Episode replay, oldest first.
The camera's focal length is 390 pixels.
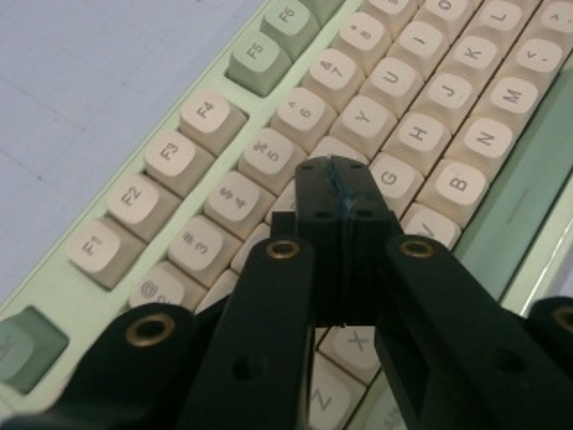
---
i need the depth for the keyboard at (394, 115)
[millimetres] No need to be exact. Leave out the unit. 133
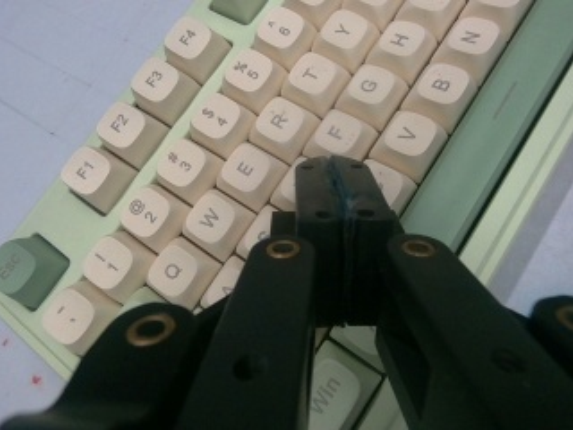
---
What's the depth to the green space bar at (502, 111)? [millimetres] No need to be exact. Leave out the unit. 108
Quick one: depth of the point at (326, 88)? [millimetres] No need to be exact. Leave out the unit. 125
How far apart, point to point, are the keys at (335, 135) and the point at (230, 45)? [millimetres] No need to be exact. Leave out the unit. 58
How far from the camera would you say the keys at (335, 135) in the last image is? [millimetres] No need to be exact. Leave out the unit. 118
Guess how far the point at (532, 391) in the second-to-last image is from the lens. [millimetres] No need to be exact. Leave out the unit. 46
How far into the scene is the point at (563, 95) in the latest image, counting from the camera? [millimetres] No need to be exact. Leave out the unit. 110
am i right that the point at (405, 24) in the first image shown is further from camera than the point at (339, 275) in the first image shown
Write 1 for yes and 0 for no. 1
